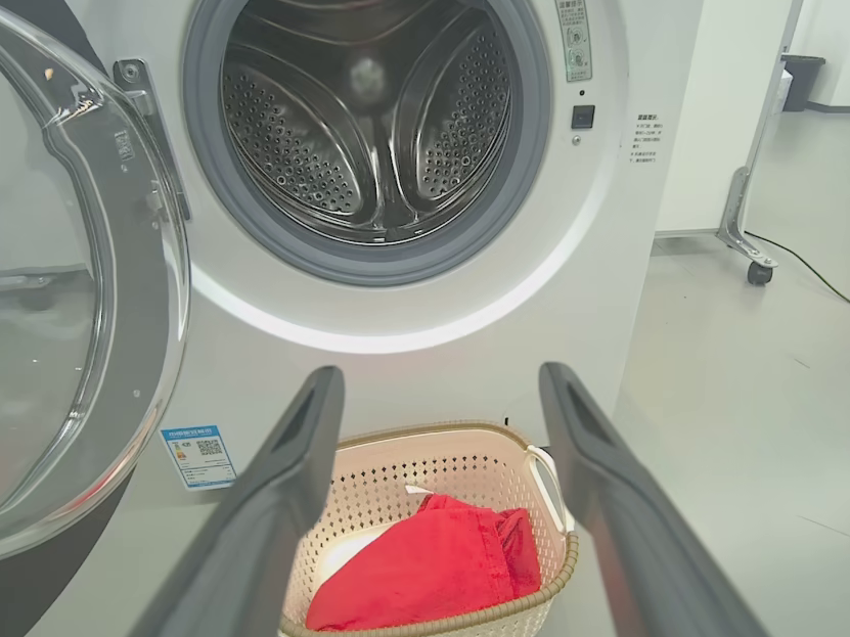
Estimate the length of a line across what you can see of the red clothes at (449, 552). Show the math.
Actual size ≈ 19.4 cm
Opposite edges: (332, 574), (534, 538)
Size in the image = sqrt((534 - 332)^2 + (574 - 538)^2) = 205 px
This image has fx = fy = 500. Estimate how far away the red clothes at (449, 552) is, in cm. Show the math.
Depth = focal length * actual size / size in the image = 500 * 19.4 / 205 = 47.3 cm
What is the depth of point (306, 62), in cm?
69.3
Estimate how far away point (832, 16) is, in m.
2.528
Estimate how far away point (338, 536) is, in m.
0.550
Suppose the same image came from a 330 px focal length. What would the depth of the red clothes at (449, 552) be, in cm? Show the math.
Depth = focal length * actual size / size in the image = 330 * 19.4 / 205 = 31.2 cm
